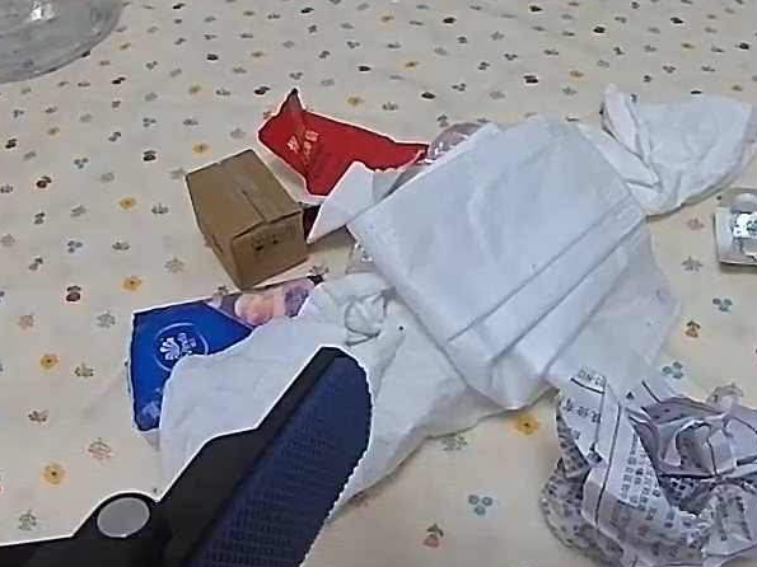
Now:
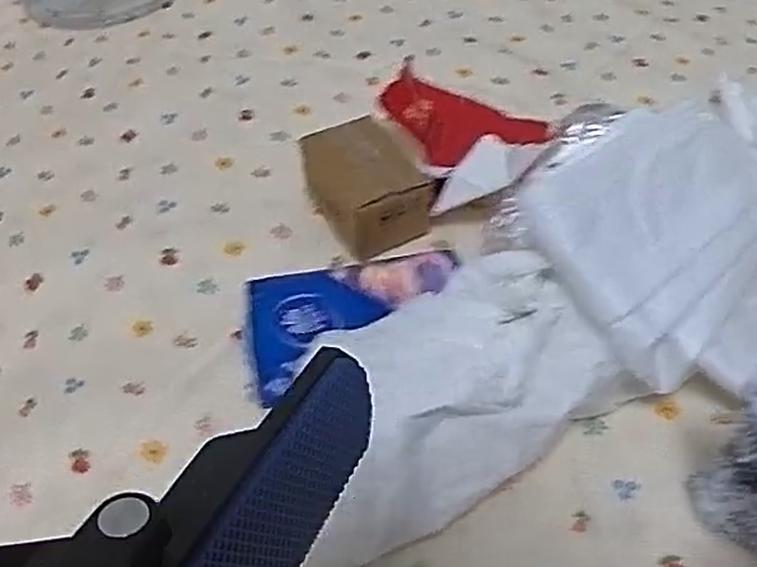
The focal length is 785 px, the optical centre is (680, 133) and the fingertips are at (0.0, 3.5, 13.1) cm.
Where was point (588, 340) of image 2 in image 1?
[432, 358]
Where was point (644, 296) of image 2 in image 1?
[482, 313]
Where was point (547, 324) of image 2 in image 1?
[392, 344]
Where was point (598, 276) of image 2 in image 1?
[433, 295]
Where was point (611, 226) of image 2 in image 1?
[447, 245]
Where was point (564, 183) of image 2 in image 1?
[399, 205]
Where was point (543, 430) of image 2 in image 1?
[390, 447]
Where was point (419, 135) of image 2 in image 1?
[300, 166]
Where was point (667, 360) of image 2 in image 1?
[514, 375]
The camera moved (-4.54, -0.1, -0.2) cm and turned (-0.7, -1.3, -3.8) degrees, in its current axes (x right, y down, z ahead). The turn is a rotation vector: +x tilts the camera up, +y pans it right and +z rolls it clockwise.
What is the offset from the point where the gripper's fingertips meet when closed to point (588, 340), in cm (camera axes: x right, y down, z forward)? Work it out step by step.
In image 1: (432, 358)
Lens distortion: too large to triangulate
Depth ≈ 21.9 cm
Right of the camera = (x - centre x) × depth / focal length = (588 - 680) × 21.9 / 785 = -2.6 cm
Down from the camera = (y - centre y) × depth / focal length = (340 - 133) × 21.9 / 785 = 5.8 cm
Offset = (right, down, depth) - fingertips = (-2.6, 5.8, 21.9) - (0.0, 3.5, 13.1) = (-2.6, 2.3, 8.8) cm
Between the fingers? no
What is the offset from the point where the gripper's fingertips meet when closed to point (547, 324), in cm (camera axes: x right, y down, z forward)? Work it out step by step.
In image 1: (392, 344)
Lens distortion: too large to triangulate
Depth ≈ 21.6 cm
Right of the camera ≈ -3.8 cm
Down from the camera ≈ 5.4 cm
Offset = (right, down, depth) - fingertips = (-3.8, 5.4, 21.6) - (0.0, 3.5, 13.1) = (-3.8, 1.9, 8.5) cm
Between the fingers? no
